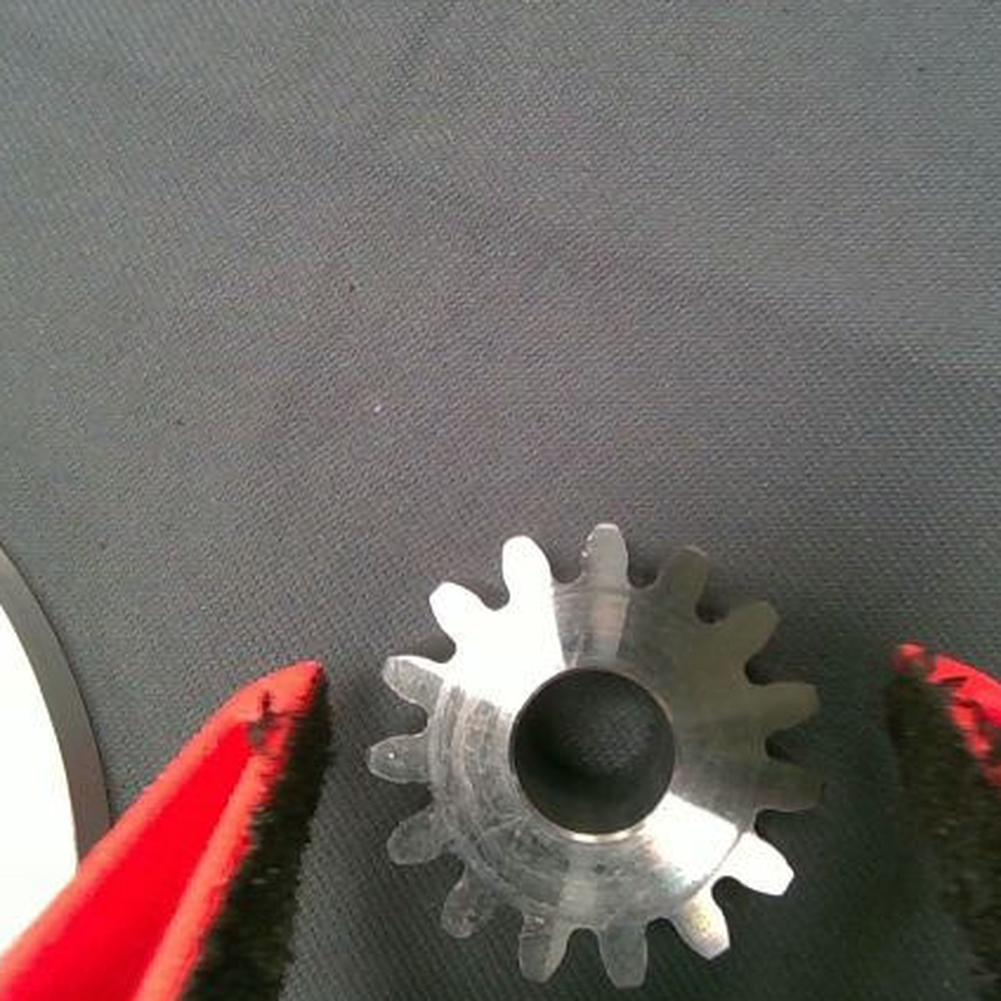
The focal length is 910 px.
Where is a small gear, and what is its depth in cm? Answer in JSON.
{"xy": [598, 853], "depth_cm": 8.7}
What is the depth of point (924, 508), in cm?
10.9
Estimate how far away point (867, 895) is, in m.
0.104
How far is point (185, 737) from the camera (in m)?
0.112
